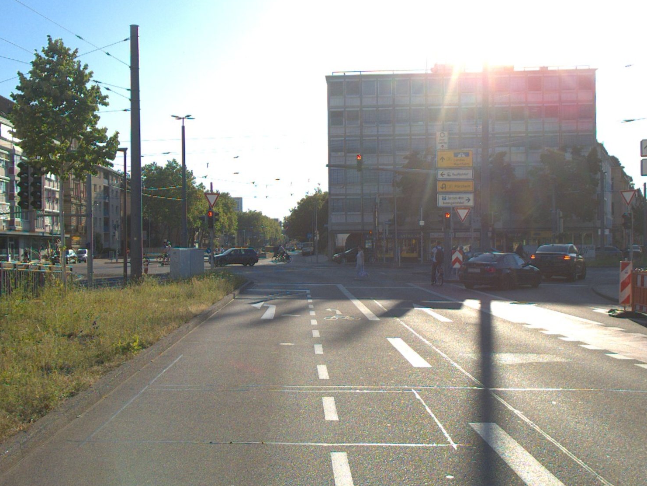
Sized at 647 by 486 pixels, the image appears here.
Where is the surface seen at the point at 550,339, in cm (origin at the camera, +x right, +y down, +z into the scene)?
(398, 161, 1237)

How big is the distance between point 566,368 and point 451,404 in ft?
9.80

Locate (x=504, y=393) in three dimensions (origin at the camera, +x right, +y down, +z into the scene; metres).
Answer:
(1.96, 1.54, 7.62)

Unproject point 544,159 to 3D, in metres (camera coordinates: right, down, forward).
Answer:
(22.06, -7.97, 70.67)

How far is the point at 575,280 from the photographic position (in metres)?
32.5

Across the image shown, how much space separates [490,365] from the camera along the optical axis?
374 inches

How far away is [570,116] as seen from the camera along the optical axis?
251 ft

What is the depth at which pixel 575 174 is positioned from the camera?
73382mm

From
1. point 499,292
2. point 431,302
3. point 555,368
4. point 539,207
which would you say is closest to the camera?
point 555,368

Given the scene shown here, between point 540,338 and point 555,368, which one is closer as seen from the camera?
point 555,368

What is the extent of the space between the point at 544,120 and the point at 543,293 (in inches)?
2237

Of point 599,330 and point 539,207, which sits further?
point 539,207

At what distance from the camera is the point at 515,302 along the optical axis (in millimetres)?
21172

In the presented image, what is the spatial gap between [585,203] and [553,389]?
65.9 m

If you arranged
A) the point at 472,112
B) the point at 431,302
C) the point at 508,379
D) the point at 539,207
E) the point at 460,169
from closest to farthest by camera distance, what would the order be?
the point at 508,379, the point at 431,302, the point at 460,169, the point at 539,207, the point at 472,112

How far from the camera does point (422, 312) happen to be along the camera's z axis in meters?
16.9

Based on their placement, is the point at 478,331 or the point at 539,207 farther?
the point at 539,207

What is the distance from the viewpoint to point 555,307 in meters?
19.1

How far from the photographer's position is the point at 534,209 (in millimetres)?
77247

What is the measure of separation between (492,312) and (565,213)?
56.5 m

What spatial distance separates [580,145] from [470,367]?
73.1m

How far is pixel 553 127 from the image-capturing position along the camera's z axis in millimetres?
77235

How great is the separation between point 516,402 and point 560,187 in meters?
74.1
